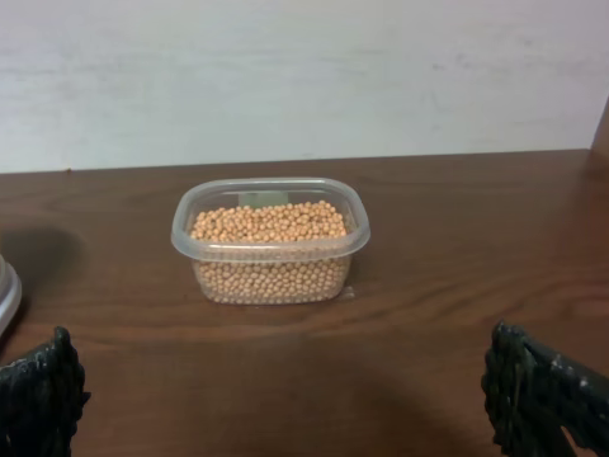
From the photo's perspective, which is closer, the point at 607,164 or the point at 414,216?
the point at 414,216

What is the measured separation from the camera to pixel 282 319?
0.33 metres

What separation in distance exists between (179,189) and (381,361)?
0.34 m

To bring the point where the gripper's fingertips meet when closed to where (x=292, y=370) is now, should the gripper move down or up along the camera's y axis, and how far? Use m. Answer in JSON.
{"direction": "down", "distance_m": 0.066}

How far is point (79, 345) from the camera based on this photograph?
30.4 cm

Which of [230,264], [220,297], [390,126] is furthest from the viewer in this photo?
[390,126]

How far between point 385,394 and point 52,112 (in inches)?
21.06

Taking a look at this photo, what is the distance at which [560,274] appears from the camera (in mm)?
396

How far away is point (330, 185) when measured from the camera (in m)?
0.39

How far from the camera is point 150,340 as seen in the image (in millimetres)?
311

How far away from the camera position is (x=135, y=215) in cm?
47.0

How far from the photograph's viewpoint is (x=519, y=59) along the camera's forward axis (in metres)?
0.59

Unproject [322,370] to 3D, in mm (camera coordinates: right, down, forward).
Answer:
(12, 100, 293)

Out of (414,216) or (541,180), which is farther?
(541,180)

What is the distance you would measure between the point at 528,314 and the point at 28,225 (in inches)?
20.20

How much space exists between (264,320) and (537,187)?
0.42 metres

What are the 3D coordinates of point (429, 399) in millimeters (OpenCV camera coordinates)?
(81, 112, 275)

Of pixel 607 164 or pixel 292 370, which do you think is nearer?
pixel 292 370

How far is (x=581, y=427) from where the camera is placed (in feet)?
0.21

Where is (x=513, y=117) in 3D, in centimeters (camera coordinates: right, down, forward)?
(31.1, -16.6, 63.4)

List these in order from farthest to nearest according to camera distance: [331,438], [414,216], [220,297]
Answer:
[414,216]
[220,297]
[331,438]

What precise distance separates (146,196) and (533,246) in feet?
1.46

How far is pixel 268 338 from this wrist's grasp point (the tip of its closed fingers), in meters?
0.23

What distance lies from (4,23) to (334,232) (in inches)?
18.84

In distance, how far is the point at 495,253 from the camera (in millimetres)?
424

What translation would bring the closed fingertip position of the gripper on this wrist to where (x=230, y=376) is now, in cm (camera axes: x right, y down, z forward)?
(-4.5, 6.9, 19.0)

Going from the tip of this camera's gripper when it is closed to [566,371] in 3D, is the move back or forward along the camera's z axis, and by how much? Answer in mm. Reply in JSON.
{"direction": "back", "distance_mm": 23}
